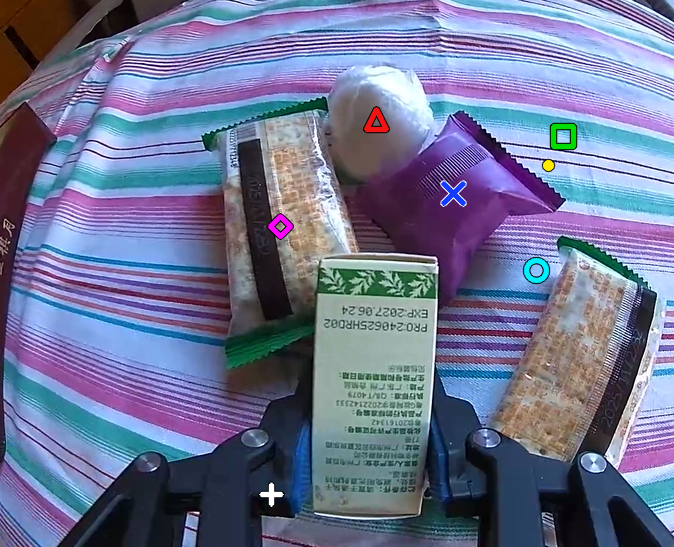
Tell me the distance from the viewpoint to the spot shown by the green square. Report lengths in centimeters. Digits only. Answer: 14.6
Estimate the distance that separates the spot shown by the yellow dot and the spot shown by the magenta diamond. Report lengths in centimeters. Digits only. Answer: 12.4
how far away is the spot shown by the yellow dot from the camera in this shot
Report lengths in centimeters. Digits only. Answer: 14.2
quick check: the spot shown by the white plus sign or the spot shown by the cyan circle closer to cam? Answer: spot shown by the white plus sign
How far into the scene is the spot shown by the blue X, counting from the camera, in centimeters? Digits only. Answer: 11.3
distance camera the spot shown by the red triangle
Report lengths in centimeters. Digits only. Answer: 13.1
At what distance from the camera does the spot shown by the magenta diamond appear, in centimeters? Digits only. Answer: 12.7
